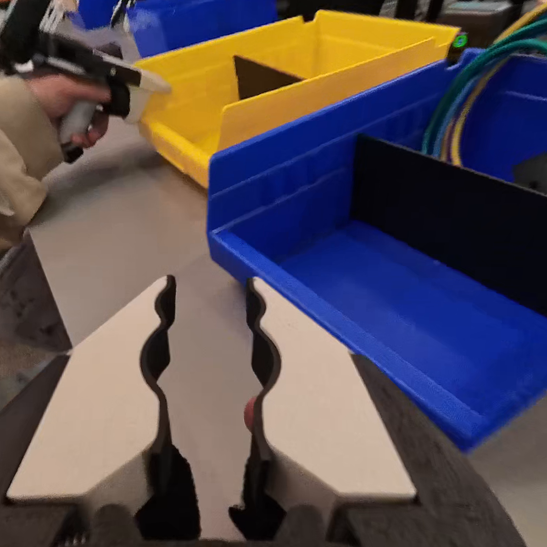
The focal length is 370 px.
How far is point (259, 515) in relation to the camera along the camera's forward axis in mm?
176

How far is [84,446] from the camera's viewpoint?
2.45 inches

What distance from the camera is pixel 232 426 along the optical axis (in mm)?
213

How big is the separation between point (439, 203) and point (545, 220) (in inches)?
2.58

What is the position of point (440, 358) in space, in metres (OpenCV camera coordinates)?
(0.105, 0.058, 0.254)

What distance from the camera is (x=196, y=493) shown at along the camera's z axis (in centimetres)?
18.2

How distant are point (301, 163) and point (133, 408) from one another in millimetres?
264

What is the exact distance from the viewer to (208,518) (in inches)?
6.81

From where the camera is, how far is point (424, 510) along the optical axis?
0.061 meters

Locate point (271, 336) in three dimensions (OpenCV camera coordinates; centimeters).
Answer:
(-0.1, 1.8, 10.1)

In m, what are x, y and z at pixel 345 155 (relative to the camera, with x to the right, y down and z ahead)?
(0.055, -0.094, 0.338)

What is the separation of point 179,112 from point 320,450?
513mm

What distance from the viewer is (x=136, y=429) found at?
2.66 inches

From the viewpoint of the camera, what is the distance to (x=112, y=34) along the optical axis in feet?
4.002

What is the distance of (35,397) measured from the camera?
71 mm

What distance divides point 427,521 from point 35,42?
47.9cm

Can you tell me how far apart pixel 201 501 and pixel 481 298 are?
23.9 cm
